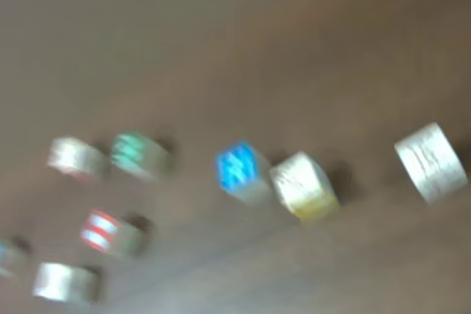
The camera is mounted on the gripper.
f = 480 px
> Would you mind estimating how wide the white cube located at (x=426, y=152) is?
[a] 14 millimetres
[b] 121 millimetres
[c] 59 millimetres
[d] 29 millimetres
[d]
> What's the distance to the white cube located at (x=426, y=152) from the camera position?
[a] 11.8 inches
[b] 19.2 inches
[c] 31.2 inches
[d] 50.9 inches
[a]
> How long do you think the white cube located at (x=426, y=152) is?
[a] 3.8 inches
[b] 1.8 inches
[b]
